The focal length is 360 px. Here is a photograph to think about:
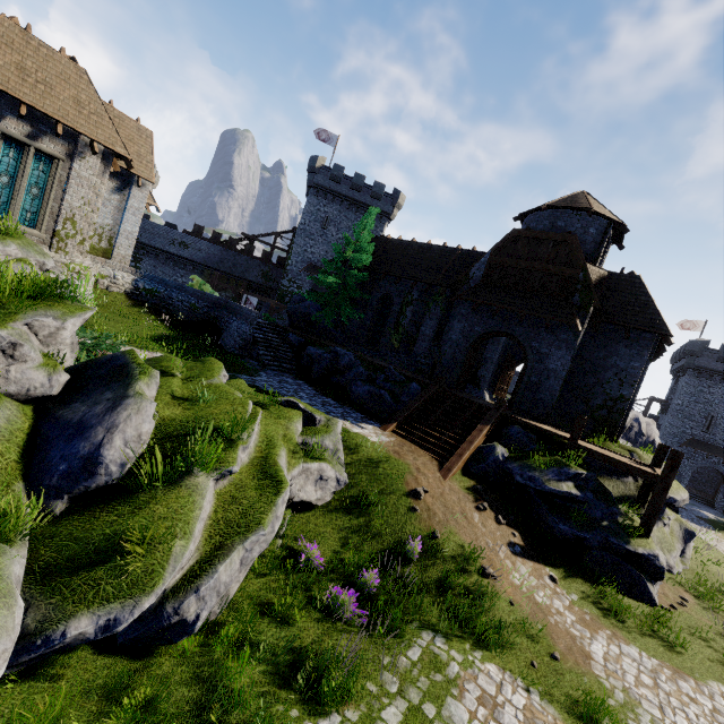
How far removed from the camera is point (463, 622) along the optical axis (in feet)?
25.5

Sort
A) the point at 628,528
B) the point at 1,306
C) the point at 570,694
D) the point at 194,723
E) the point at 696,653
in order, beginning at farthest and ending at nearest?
the point at 628,528 > the point at 696,653 > the point at 570,694 > the point at 1,306 > the point at 194,723

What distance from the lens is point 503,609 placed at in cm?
884

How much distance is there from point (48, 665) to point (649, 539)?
16475 millimetres

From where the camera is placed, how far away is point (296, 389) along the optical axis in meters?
16.3

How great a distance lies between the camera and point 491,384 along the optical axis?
96.4 ft

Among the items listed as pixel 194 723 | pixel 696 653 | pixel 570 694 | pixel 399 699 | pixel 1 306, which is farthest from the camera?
pixel 696 653

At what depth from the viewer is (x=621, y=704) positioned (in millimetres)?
7289

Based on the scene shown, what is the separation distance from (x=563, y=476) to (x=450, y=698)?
882cm

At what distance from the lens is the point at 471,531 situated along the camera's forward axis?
10727 mm

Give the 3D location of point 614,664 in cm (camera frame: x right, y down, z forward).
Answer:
(586, 701, 839)

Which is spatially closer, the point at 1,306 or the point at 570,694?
the point at 1,306

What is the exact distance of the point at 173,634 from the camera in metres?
5.23

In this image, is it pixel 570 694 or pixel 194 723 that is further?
pixel 570 694

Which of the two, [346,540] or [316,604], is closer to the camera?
[316,604]

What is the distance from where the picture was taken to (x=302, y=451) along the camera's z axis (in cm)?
949

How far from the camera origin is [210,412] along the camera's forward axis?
27.4 ft

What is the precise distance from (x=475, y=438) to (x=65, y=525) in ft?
40.4

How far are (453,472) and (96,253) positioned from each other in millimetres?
23196

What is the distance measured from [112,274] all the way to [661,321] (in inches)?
1137

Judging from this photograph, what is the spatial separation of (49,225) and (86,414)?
54.5ft

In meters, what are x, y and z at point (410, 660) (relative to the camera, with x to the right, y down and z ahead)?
(0.88, 5.47, 6.64)

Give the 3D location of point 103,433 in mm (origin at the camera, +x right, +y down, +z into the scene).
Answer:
(-4212, 1170, 5898)
